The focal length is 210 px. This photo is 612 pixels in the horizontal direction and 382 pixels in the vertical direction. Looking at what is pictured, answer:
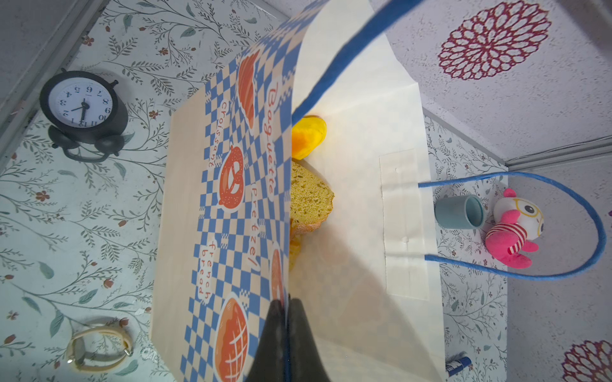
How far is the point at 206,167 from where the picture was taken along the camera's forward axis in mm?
197

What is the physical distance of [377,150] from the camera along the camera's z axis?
264 millimetres

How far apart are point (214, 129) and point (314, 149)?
0.512ft

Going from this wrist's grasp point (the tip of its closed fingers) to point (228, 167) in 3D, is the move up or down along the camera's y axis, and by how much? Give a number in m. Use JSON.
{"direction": "up", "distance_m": 0.066}

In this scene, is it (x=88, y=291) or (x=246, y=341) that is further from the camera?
(x=88, y=291)

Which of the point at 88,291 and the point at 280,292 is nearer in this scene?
the point at 280,292

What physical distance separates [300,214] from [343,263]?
0.267 feet

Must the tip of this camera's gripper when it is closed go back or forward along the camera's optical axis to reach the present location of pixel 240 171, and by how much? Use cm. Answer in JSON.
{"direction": "forward", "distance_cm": 4.9}

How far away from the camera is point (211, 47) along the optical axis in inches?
16.11

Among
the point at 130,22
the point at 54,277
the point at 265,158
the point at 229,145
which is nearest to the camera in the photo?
the point at 265,158

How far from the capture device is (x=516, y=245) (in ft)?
1.785

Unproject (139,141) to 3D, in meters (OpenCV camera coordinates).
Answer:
(-0.238, -0.073, 0.344)

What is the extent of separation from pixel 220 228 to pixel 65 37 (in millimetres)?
450

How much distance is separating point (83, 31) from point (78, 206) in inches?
10.60

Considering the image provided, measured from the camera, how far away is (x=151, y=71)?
1.200ft

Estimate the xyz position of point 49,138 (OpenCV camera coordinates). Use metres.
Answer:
(-0.341, -0.069, 0.305)

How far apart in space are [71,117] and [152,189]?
0.439 feet

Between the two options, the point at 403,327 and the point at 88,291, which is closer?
the point at 403,327

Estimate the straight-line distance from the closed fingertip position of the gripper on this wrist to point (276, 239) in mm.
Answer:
30

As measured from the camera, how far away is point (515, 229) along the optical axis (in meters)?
0.551

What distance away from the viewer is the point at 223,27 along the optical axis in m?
0.425

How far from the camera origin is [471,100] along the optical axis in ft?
1.871

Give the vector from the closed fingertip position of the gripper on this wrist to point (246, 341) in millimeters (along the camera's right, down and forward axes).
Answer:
(-21, 25, 21)

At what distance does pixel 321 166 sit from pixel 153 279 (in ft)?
0.899

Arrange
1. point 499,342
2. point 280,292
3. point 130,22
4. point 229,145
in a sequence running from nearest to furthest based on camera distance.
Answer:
1. point 280,292
2. point 229,145
3. point 130,22
4. point 499,342

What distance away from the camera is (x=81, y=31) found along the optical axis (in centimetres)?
34.7

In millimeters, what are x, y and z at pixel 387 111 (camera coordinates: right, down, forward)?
(117, -86, 250)
